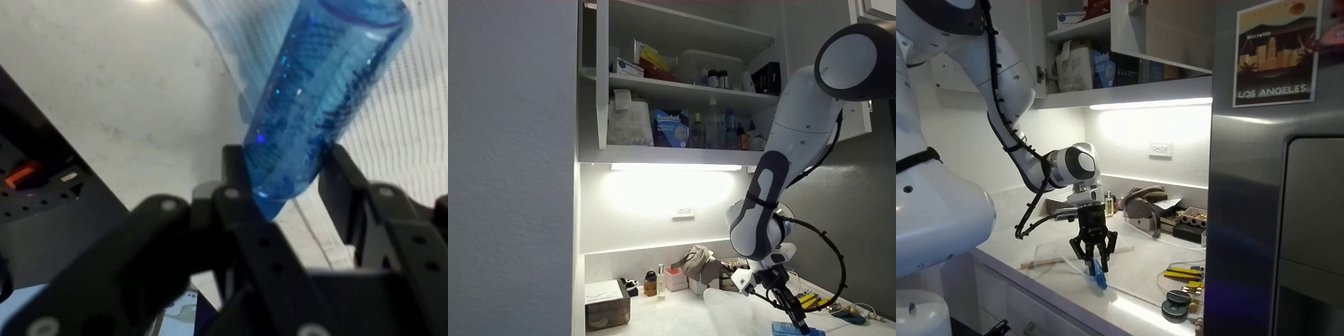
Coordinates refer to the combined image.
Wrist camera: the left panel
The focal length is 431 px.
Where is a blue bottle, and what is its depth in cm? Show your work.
Location: (323, 77)
Edge pixels: (273, 68), (350, 118)
Span in the image = √((350 − 273)² + (118 − 68)²) = 92 px
Actual span ≈ 3.0 cm
Distance = focal length × actual span / span in the image = 431 × 3.0 / 92 = 14.1 cm
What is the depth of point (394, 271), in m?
0.093
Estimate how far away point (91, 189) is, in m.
0.388
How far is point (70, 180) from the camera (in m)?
0.315
